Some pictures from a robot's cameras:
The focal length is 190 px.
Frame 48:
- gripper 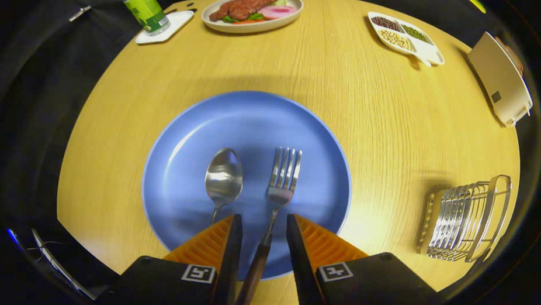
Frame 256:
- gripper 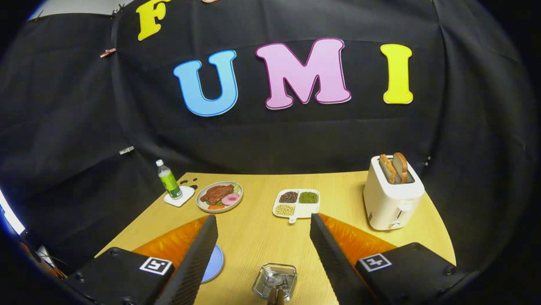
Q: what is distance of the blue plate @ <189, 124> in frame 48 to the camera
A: 8.0 inches
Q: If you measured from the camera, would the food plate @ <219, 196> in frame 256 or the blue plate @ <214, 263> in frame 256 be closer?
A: the blue plate
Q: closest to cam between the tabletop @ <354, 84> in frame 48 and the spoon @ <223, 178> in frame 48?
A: the spoon
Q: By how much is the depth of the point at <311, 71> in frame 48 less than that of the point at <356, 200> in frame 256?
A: 14.8 inches
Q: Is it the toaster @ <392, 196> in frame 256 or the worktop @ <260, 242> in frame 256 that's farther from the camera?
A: the worktop
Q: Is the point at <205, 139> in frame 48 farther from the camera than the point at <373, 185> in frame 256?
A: no
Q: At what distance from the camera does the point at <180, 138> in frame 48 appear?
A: 7.9 inches
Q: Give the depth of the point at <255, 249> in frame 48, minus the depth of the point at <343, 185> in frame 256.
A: -21.6 inches
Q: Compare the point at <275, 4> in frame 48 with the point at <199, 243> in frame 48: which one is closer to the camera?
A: the point at <199, 243> in frame 48
